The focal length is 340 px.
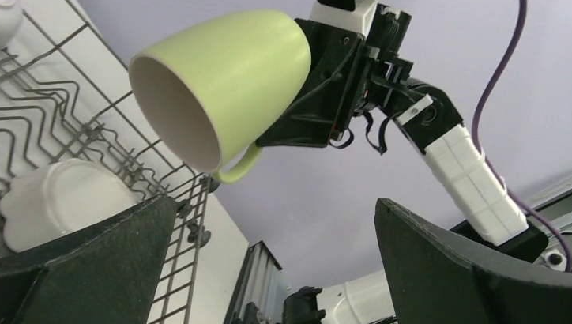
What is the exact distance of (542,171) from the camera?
2.715ft

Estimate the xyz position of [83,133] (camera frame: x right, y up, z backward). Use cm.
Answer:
(-28.3, 4.0, -47.3)

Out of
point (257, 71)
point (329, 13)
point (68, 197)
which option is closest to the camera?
point (257, 71)

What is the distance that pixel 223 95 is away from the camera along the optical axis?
0.595 feet

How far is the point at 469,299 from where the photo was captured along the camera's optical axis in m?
0.071

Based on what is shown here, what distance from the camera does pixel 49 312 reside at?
0.232ft

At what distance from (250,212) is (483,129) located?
1.892 ft

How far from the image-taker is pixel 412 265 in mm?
103

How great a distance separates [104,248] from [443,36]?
778 mm

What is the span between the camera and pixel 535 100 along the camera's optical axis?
0.767 m

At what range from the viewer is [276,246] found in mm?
833

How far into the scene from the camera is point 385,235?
132 mm

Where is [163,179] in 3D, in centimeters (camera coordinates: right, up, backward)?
(-21.2, -3.1, -59.3)

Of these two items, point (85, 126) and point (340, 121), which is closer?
point (340, 121)

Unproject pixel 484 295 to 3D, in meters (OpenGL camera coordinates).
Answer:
(0.039, -0.026, -0.066)

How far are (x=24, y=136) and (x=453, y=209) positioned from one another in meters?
0.815

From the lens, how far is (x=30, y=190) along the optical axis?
1.038 feet

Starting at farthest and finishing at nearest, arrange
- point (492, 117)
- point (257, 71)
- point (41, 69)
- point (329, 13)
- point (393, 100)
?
point (492, 117) → point (41, 69) → point (393, 100) → point (329, 13) → point (257, 71)

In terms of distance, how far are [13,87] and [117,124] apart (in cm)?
16.1

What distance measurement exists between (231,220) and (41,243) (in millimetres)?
472

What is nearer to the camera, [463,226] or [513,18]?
[463,226]

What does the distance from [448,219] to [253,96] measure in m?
0.747

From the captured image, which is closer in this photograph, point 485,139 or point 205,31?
point 205,31
